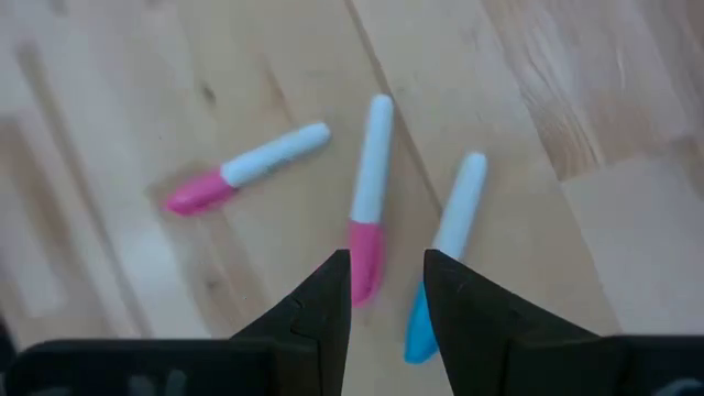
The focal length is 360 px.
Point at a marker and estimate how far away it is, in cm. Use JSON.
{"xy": [206, 191], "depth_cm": 16.1}
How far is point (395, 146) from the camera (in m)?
0.144
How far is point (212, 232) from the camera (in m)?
0.171
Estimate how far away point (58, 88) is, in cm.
18.7
